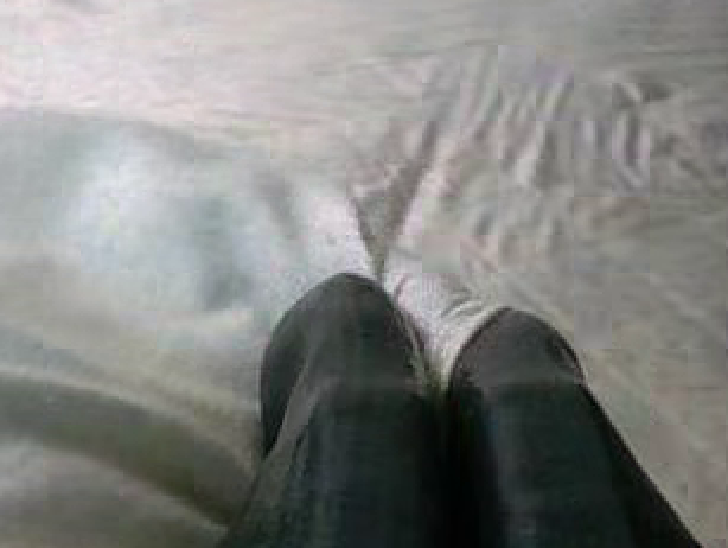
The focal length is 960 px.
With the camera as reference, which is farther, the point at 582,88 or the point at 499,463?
the point at 582,88

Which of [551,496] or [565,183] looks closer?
[551,496]

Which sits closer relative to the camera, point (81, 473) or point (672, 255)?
point (81, 473)

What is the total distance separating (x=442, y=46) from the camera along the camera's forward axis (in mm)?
1051

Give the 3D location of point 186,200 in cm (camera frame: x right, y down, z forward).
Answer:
(-2.4, -1.0, 12.9)

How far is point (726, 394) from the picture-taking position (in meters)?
0.642

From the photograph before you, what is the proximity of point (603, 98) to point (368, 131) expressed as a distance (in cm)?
24.1

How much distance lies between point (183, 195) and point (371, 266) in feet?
0.109

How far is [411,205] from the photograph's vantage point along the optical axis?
0.815 m

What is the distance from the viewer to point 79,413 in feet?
0.279

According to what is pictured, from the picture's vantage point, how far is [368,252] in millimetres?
118

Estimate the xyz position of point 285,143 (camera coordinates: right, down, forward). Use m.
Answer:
(-0.071, -0.120, 0.889)

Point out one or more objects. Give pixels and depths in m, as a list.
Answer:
- cloth (65, 361): 0.094 m

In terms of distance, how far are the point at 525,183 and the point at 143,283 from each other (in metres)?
0.752

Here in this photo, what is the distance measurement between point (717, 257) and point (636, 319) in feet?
0.360

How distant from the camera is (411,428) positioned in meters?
0.067

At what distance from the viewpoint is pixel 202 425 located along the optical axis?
8.8cm

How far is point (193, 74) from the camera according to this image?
3.244 ft
